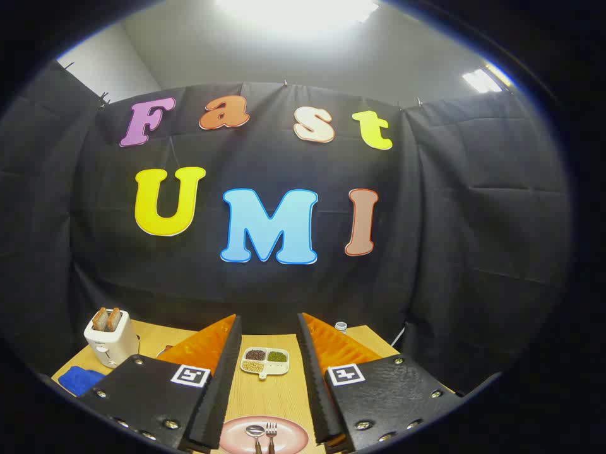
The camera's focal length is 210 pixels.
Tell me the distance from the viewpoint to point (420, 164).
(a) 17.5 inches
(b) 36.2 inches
b
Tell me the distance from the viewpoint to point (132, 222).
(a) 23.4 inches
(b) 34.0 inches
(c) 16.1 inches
a
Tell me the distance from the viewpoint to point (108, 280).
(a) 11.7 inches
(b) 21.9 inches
b
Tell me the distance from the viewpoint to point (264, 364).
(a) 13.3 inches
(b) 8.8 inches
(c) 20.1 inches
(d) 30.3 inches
c
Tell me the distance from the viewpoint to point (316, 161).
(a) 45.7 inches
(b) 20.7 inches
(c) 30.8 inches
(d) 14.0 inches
c
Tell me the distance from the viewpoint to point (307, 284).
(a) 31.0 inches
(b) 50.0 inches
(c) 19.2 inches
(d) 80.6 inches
a
